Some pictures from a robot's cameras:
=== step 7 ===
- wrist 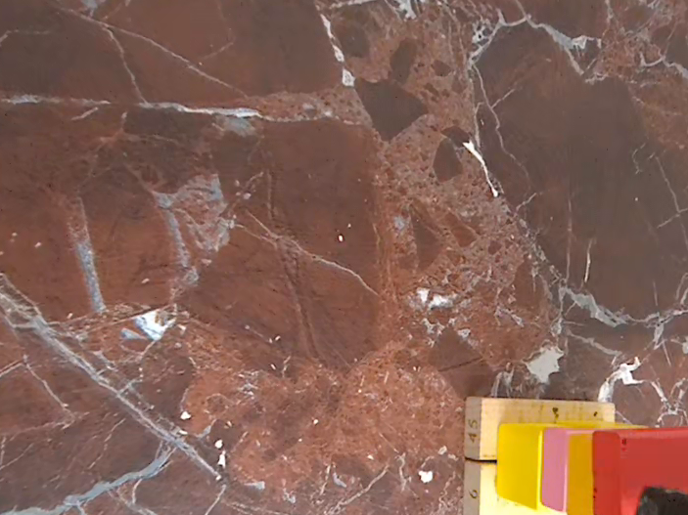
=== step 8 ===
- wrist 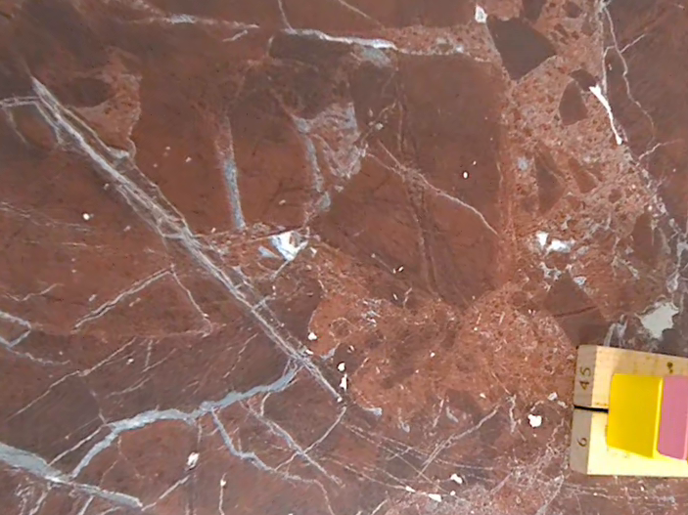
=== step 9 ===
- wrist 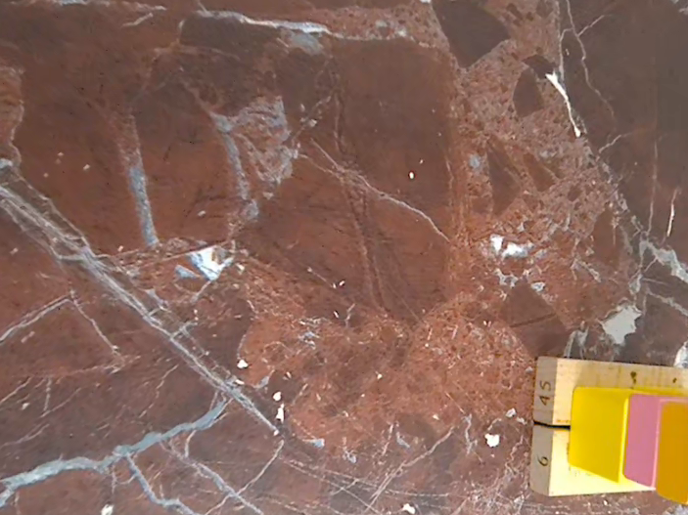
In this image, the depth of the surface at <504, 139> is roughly 260 mm.
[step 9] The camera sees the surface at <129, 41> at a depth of 221 mm.
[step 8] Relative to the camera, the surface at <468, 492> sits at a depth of 259 mm.
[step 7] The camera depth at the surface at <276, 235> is 266 mm.
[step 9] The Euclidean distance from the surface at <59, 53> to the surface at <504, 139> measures 153 mm.
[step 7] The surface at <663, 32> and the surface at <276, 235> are 243 mm apart.
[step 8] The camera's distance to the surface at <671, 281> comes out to 293 mm.
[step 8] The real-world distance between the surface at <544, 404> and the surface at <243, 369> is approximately 127 mm.
